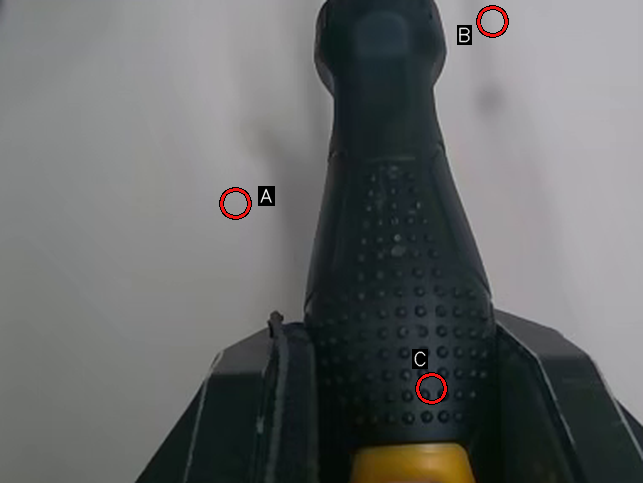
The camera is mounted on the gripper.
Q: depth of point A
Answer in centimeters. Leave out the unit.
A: 13.2
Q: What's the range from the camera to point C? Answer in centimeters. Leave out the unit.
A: 7.6
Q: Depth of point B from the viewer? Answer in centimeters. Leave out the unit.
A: 15.1
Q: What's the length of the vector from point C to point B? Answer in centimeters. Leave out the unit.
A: 10.4
